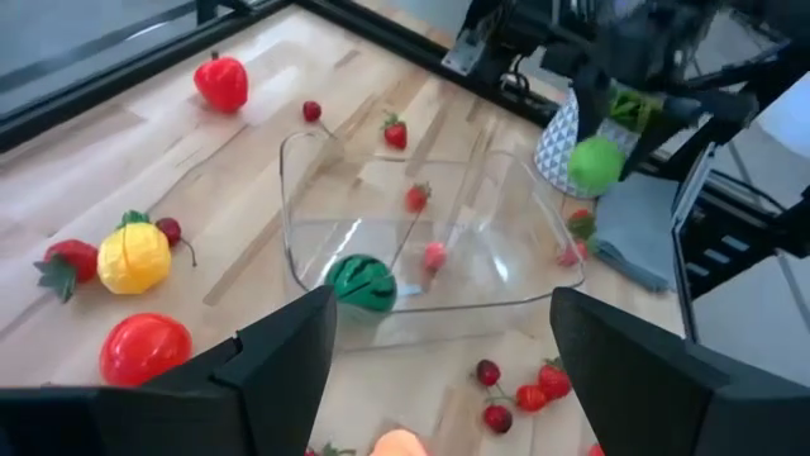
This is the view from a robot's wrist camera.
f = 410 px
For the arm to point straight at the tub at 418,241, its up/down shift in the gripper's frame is 11.1 centimeters down.
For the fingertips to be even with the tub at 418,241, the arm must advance 33.3 centimeters.
